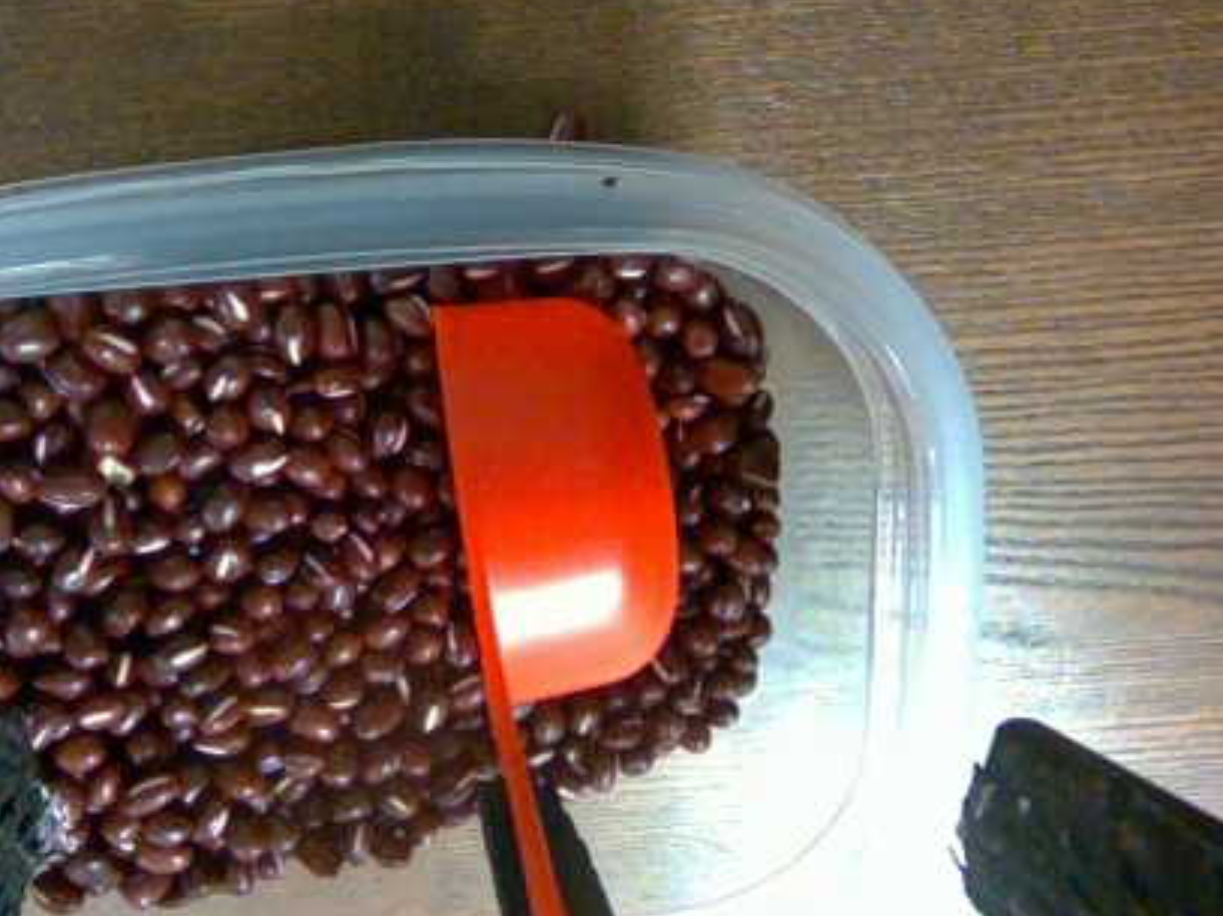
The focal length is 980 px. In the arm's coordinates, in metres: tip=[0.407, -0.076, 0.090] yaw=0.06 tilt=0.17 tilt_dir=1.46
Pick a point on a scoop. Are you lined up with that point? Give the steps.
Scoop: at (563, 482)
Where the gripper would land: (510, 603)
Error right in the picture ≈ 0.007 m
Error up in the picture ≈ 0.015 m
Picture right, in the arm's axes = (cos(yaw), sin(yaw)) = (cos(0.06), sin(0.06)) = (0.998, 0.060)
Picture up, in the arm's axes = (-sin(yaw), cos(yaw)) = (-0.060, 0.998)
Move = error right × picture right + error up × picture up = 0.007 × (0.998, 0.060) + 0.015 × (-0.060, 0.998) = (0.006, 0.015) m
New position = tip + move = (0.407, -0.076) + (0.006, 0.015) = (0.413, -0.061) m
Length of the move = √(0.006² + 0.015²) = 0.016 m
Lined up (within 0.02 m)? 0.016 < 0.02, so yes
